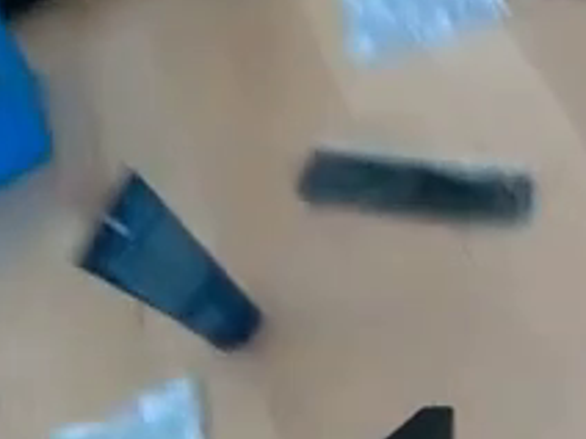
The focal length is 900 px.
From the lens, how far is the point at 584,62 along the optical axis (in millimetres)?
441

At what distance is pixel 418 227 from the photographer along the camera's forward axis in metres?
0.434

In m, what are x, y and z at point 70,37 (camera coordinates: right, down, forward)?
(-0.141, -0.119, 0.649)

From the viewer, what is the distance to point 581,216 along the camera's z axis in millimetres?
395

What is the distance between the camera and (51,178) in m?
0.578

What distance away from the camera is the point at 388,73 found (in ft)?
1.637

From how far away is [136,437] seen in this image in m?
0.443

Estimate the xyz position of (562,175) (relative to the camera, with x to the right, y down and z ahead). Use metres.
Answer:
(0.127, -0.022, 0.412)

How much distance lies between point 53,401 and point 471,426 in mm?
223

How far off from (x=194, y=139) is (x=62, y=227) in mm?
90

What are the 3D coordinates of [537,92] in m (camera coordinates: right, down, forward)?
(0.123, -0.065, 0.444)

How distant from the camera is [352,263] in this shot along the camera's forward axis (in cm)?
44.1

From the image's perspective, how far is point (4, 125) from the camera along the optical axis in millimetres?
562

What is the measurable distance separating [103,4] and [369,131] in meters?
0.256

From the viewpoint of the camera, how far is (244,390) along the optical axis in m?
0.430

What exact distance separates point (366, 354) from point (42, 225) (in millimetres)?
235

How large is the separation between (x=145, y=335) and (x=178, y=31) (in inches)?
8.48

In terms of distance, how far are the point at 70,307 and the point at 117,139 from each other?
11.2 centimetres
